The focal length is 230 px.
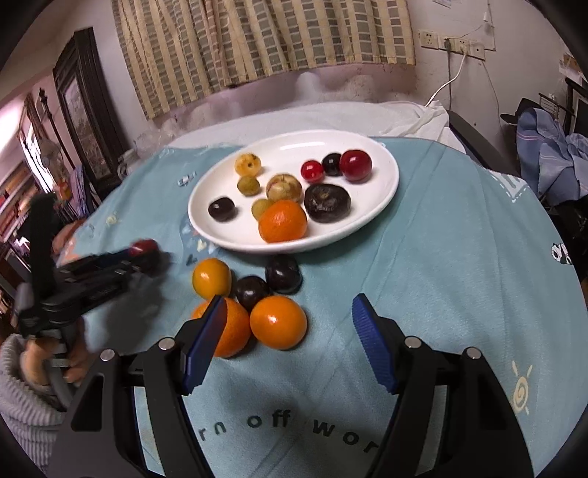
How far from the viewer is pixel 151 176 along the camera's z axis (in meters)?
0.467

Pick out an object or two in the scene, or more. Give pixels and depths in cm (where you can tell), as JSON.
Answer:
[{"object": "large dark fruit", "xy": [326, 203], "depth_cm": 21.1}, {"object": "checked curtain", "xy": [265, 40]}, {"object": "small dark plum", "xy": [221, 209], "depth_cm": 24.6}, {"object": "white oval plate", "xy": [386, 184]}, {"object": "grey ribbed sleeve", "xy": [22, 397]}]

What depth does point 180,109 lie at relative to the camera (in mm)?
1049

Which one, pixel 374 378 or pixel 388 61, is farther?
pixel 388 61

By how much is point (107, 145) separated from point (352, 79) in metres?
1.529

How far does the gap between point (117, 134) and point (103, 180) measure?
0.387m

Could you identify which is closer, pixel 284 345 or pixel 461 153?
pixel 284 345

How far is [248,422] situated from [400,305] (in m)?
0.133

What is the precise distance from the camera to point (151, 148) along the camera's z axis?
103.7 centimetres

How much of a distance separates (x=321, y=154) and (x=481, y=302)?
282 millimetres

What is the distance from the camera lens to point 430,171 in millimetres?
221

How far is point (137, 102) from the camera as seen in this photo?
1016 mm

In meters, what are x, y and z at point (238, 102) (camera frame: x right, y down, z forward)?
(-0.273, -0.715, 0.987)

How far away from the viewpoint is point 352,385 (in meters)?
0.116

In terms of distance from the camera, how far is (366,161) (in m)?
0.238

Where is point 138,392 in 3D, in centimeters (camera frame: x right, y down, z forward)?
(-13.7, 13.5, 13.2)

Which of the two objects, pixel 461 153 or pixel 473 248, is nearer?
pixel 473 248

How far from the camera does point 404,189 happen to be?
217 millimetres
